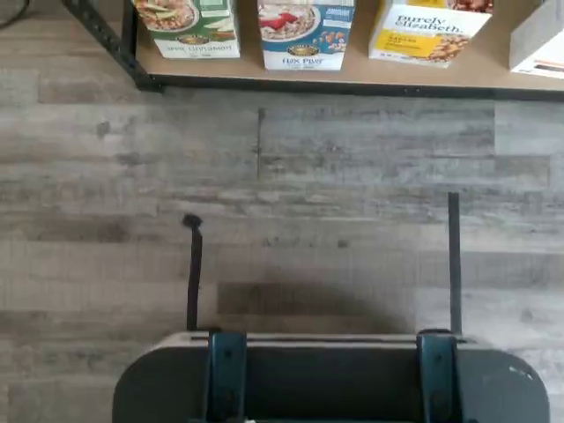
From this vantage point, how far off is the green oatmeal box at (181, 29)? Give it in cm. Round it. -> 77
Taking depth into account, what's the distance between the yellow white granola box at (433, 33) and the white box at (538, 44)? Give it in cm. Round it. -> 17
